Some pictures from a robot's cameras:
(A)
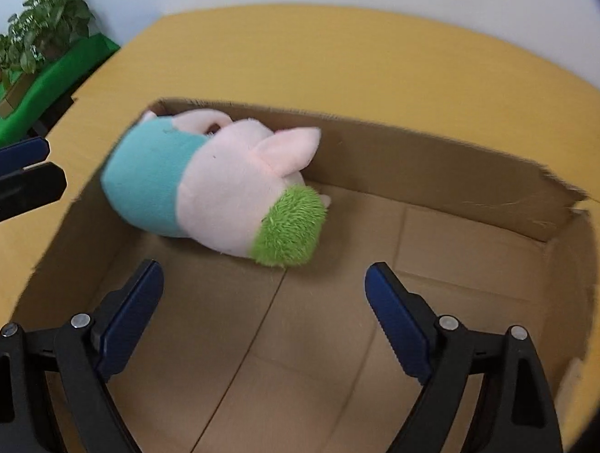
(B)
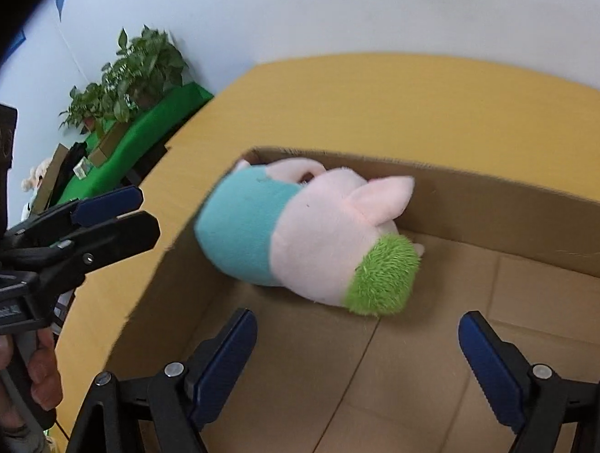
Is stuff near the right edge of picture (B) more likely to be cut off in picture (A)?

No.

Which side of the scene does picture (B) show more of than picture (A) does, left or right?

Left.

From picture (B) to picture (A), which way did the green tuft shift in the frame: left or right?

Left.

